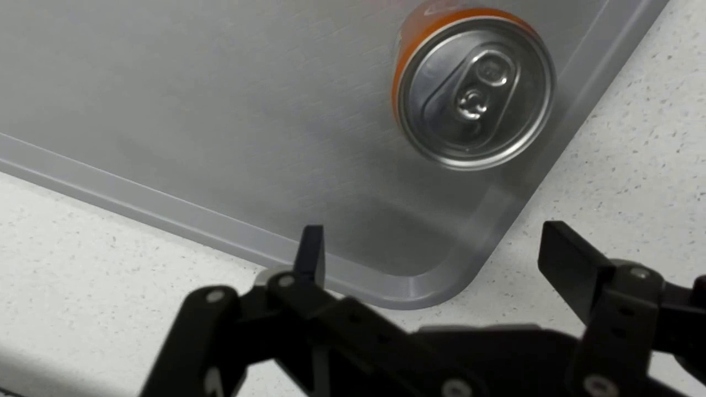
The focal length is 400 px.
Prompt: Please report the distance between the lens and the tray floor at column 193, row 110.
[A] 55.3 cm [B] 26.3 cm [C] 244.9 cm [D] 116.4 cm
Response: [B]

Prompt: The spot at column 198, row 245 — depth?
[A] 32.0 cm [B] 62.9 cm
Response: [A]

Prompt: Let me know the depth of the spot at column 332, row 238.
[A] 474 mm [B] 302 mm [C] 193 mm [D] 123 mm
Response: [B]

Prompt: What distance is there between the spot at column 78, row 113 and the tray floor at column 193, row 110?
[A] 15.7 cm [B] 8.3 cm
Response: [B]

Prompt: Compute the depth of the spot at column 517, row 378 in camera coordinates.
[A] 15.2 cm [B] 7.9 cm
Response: [B]

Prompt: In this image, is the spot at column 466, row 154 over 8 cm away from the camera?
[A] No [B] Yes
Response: [B]

